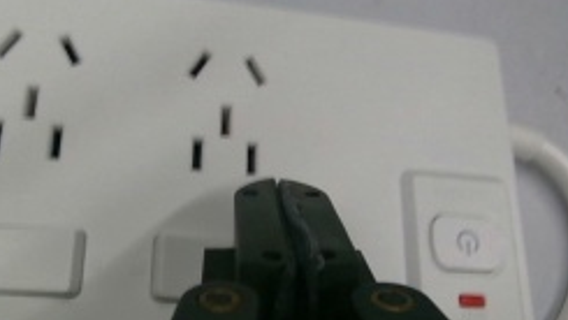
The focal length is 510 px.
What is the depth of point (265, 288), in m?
0.077
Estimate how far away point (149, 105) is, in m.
0.115
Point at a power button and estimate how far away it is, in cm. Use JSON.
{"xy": [467, 242], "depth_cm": 11.9}
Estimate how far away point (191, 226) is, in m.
0.110
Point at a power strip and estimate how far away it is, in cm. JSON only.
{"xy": [17, 126], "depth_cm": 10.9}
